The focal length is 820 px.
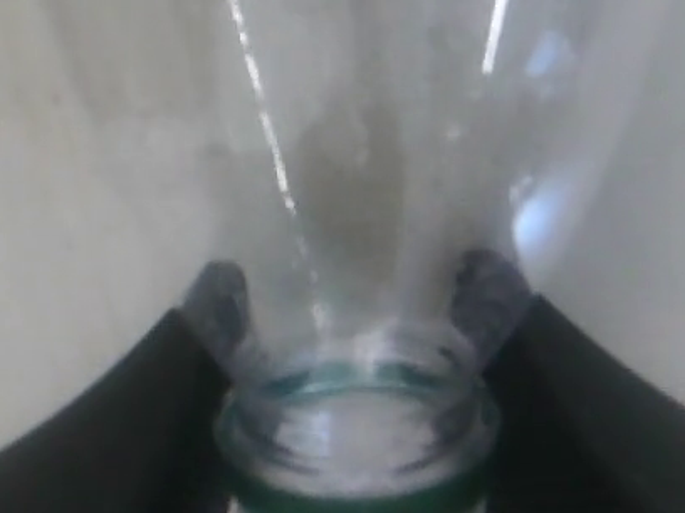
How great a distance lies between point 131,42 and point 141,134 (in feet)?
0.050

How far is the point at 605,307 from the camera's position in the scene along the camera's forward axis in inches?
4.73

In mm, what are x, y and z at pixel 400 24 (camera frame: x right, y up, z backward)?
(9, 36, -124)

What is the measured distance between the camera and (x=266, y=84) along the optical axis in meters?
0.130

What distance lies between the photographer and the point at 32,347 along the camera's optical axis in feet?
0.499

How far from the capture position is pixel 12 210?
0.471ft

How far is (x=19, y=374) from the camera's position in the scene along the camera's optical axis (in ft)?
0.509

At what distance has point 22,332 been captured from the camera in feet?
0.498

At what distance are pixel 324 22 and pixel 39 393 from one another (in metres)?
0.086

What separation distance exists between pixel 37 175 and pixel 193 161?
2.7cm

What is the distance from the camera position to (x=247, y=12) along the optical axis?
128mm

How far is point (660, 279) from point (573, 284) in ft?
0.038

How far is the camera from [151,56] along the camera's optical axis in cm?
13.2

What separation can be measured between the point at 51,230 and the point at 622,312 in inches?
3.69

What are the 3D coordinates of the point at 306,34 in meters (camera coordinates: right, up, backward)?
(-0.006, 0.035, -0.127)

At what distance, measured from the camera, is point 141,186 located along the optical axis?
139mm

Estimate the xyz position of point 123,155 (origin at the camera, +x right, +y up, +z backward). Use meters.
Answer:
(-0.037, 0.017, -0.137)
